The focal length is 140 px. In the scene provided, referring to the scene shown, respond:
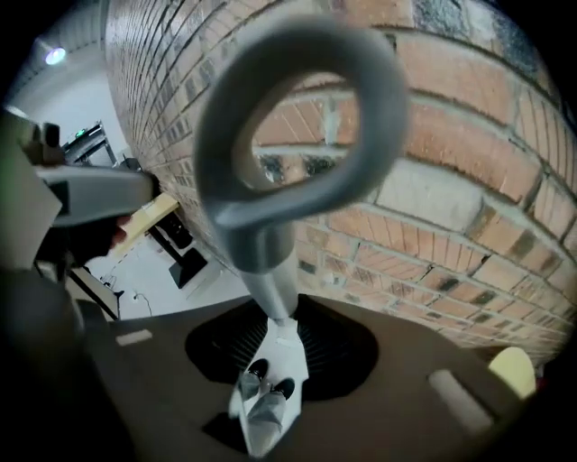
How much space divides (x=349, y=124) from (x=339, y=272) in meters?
0.27

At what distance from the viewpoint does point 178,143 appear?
1.032ft

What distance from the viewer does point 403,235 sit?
0.15 meters

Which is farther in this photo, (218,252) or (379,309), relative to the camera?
(218,252)

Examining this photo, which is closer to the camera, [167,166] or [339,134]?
[339,134]

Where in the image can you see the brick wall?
[468,207]

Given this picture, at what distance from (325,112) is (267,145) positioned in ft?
0.31

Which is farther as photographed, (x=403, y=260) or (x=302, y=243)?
(x=302, y=243)

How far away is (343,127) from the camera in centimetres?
11.5

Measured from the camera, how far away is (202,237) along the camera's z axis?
103.4 cm

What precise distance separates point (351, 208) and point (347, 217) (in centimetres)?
1.5

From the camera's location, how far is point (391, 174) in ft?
0.38

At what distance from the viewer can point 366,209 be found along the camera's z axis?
159mm

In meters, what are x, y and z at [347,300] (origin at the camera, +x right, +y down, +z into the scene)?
(0.163, 0.198, 0.335)

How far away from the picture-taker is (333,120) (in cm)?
11.5

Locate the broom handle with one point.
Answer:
(269,271)

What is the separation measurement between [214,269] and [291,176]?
1.35 m

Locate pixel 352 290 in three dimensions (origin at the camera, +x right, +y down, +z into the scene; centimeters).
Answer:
(15.3, 14.7, 29.2)

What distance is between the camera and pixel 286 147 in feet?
0.54
